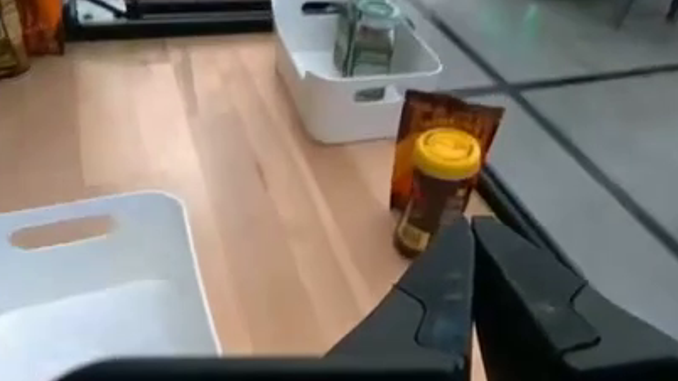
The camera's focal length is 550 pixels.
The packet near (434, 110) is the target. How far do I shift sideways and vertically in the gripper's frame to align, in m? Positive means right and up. [0.007, -0.071]
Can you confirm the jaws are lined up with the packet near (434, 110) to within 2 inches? No.
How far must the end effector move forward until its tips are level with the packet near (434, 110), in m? 0.329
